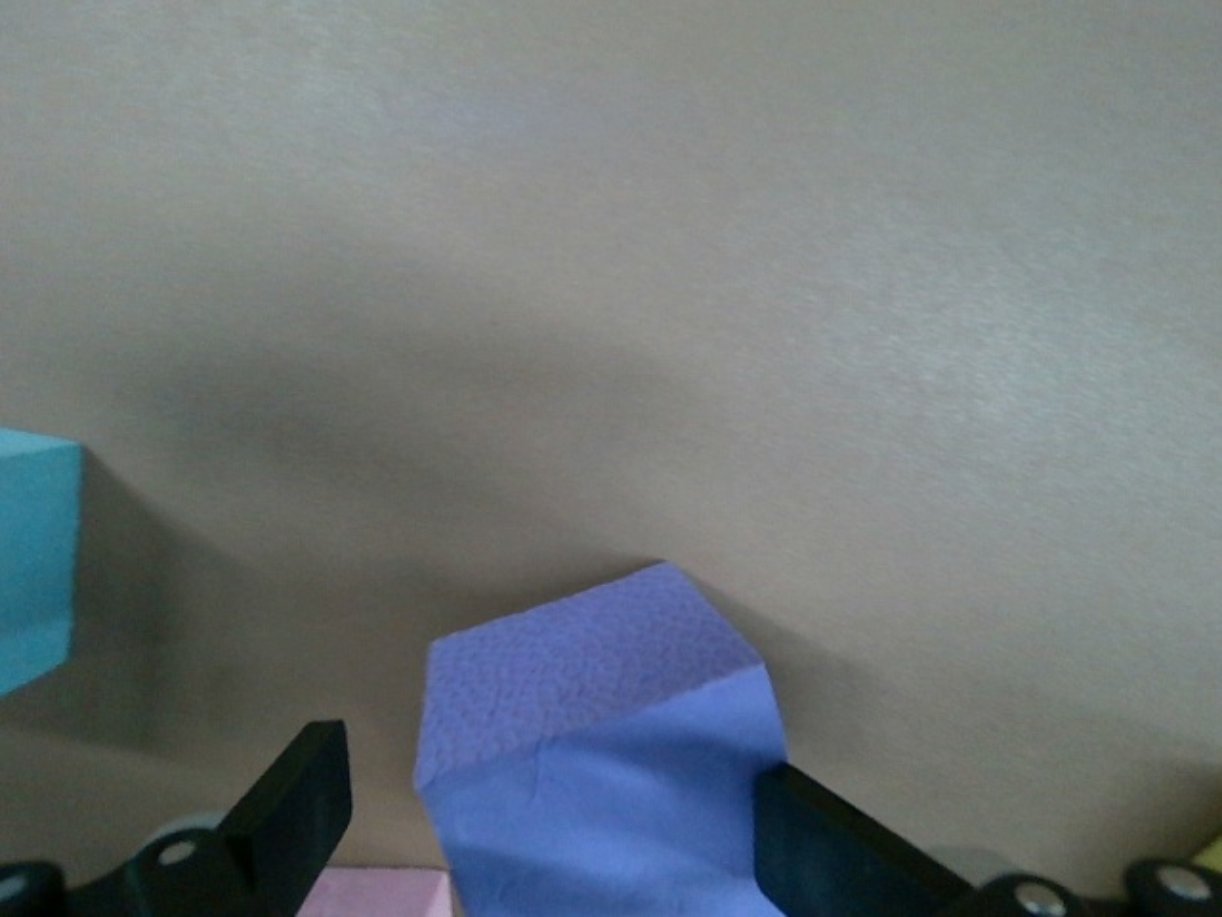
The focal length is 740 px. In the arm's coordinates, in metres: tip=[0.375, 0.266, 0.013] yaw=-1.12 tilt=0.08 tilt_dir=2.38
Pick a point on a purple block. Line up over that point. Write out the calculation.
Purple block: at (600, 730)
Going straight down, the gripper lands at: (567, 730)
Error right in the picture ≈ 0.011 m
Error up in the picture ≈ 0.021 m
Picture right, in the arm's axes = (cos(yaw), sin(yaw)) = (cos(-1.12), sin(-1.12)) = (0.436, -0.900)
Picture up, in the arm's axes = (-sin(yaw), cos(yaw)) = (0.900, 0.436)
Move = error right * picture right + error up * picture up = 0.011 * (0.436, -0.900) + 0.021 * (0.900, 0.436) = (0.024, -0.001) m
Target = tip + move = (0.375, 0.266) + (0.024, -0.001) = (0.399, 0.265) m
Distance to move = sqrt(0.024^2 + (-0.001)^2) = 0.024 m
Lined up to begin with (within 0.02 m)? 0.024 >= 0.02, so no
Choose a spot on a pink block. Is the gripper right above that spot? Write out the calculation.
Pink block: at (396, 883)
Going straight down, the gripper lands at: (567, 730)
Error right in the picture ≈ -0.047 m
Error up in the picture ≈ -0.052 m
Picture right, in the arm's axes = (cos(yaw), sin(yaw)) = (cos(-1.12), sin(-1.12)) = (0.436, -0.900)
Picture up, in the arm's axes = (-sin(yaw), cos(yaw)) = (0.900, 0.436)
Move = error right * picture right + error up * picture up = -0.047 * (0.436, -0.900) + (-0.052) * (0.900, 0.436) = (-0.067, 0.020) m
Target = tip + move = (0.375, 0.266) + (-0.067, 0.020) = (0.308, 0.286) m
Distance to move = sqrt((-0.067)^2 + 0.020^2) = 0.070 m
Lined up (within 0.02 m)? 0.070 >= 0.02, so no
